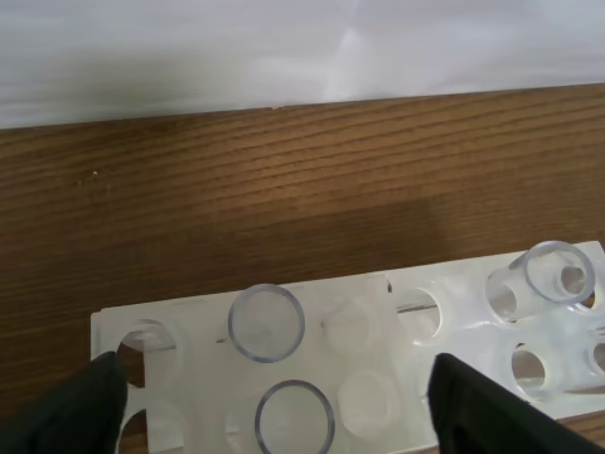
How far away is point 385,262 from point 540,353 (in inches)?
4.16

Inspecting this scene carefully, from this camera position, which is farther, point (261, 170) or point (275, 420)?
point (261, 170)

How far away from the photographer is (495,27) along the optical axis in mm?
258

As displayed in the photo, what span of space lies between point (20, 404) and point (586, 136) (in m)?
0.39

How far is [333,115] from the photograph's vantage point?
280mm

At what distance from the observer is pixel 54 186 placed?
226mm

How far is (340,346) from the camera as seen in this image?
0.13 meters

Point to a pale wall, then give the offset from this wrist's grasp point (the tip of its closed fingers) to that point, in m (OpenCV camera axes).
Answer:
[257, 51], offset (-0.019, -0.136, 0.135)

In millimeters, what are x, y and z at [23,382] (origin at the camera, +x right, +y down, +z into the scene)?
(-134, 75, 185)

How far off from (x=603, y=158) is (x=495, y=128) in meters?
0.08

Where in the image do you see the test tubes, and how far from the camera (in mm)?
(264, 319), 126 mm

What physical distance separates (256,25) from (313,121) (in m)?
0.08

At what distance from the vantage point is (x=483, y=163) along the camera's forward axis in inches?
11.20

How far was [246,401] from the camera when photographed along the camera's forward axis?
4.77 inches

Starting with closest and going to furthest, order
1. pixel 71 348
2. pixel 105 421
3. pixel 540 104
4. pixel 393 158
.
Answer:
pixel 105 421
pixel 71 348
pixel 393 158
pixel 540 104

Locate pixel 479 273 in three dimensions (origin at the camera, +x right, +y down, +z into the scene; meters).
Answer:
(0.062, 0.016, 0.148)

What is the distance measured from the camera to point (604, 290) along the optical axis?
156 millimetres

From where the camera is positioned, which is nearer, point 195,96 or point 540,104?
point 195,96

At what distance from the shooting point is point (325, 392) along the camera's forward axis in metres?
0.13
